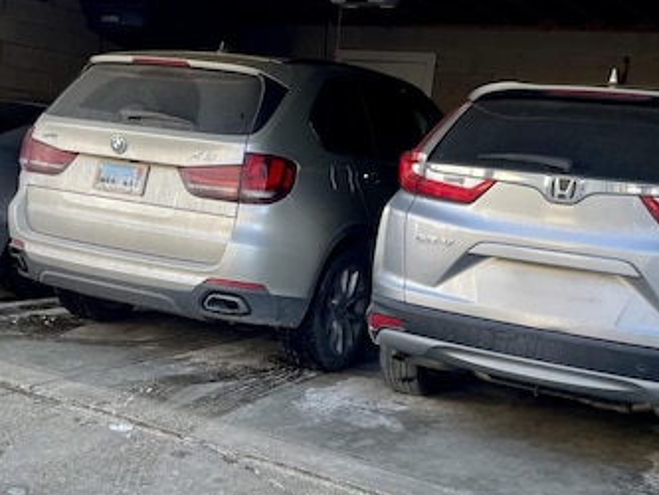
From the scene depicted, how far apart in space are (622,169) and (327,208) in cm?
171

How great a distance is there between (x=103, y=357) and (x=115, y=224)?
0.85 m

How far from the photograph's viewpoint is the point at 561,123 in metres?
4.14

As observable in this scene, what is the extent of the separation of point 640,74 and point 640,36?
391 millimetres

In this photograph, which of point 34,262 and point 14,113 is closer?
point 34,262

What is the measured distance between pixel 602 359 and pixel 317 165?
1957mm

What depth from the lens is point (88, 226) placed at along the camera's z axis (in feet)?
16.0

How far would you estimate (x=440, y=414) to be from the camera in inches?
189

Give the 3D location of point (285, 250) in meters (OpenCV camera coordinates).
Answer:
(-0.23, 0.02, 4.78)

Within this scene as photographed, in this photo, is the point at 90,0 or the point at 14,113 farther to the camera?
the point at 90,0

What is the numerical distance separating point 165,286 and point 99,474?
4.59 feet

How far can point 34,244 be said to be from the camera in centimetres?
507

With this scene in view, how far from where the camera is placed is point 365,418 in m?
4.57

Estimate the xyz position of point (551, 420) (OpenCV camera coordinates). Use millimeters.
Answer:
(1145, 903, 4894)

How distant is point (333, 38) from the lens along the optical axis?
11.5m

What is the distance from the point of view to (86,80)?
5.23m

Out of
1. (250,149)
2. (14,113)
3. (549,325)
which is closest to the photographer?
(549,325)

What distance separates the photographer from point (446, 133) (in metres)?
4.36

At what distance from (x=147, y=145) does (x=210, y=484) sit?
1.95m

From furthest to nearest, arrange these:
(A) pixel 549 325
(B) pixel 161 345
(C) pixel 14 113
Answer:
(C) pixel 14 113
(B) pixel 161 345
(A) pixel 549 325

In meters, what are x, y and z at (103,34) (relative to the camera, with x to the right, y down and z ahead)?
(-2.57, -2.43, 10.25)

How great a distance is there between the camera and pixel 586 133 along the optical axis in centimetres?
407
